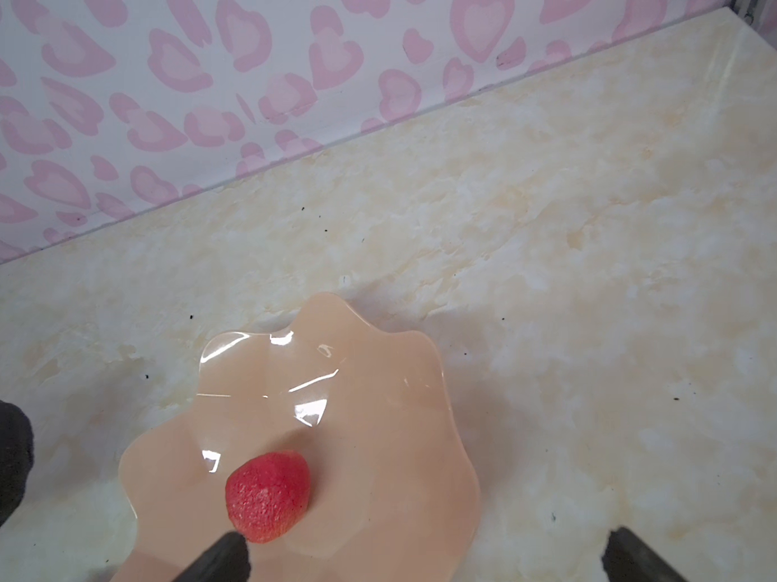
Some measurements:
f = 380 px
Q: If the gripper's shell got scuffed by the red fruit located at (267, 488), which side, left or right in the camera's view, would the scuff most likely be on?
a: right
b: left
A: b
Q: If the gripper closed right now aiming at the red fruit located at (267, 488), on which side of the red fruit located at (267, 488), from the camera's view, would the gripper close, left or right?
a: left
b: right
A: b
